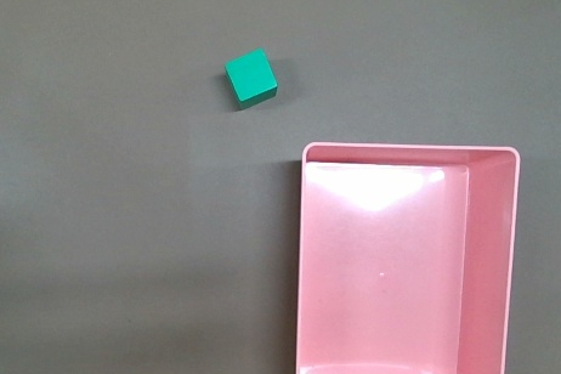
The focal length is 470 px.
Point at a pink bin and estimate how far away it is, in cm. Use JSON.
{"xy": [503, 285], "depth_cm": 54.3}
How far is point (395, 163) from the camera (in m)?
0.603
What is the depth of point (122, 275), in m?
0.631
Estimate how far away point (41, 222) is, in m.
0.623
